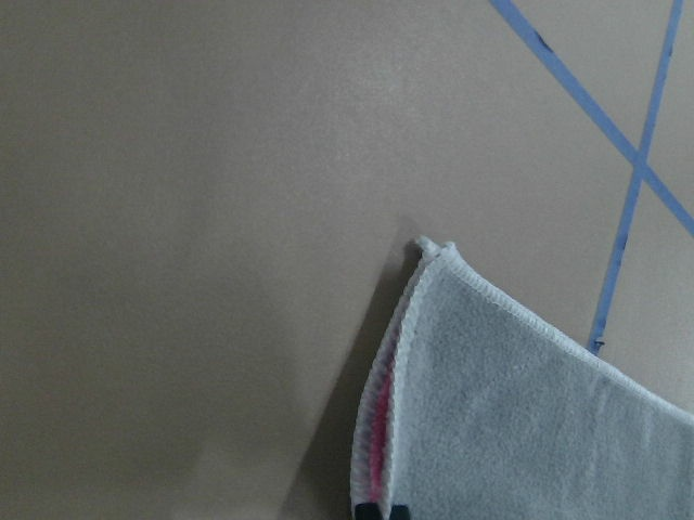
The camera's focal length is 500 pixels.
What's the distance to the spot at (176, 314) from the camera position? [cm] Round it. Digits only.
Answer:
14
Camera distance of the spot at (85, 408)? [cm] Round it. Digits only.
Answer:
13
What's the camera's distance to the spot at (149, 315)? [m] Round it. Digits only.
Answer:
0.14
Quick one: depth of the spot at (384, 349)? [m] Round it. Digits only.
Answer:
0.18
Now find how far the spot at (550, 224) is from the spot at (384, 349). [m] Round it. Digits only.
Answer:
0.11
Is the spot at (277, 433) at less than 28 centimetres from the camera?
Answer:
Yes.
